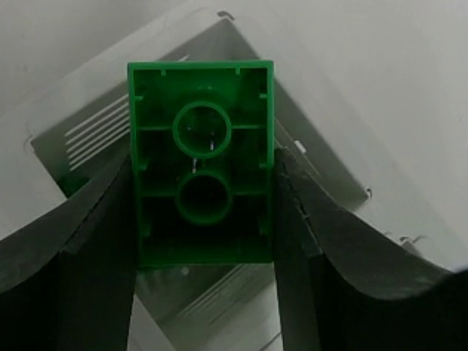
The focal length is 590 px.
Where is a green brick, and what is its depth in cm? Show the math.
Position in the image: (200, 114)
Edges: (200, 63), (203, 263)
Size in the image = √((203 - 200)² + (263 - 63)²) = 200 px
Physical size ≈ 4.7 cm
Depth = focal length × physical size / size in the image = 590 × 4.7 / 200 = 13.9 cm
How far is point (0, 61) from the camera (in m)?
0.299
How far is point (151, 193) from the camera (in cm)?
13.4
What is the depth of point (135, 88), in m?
0.132
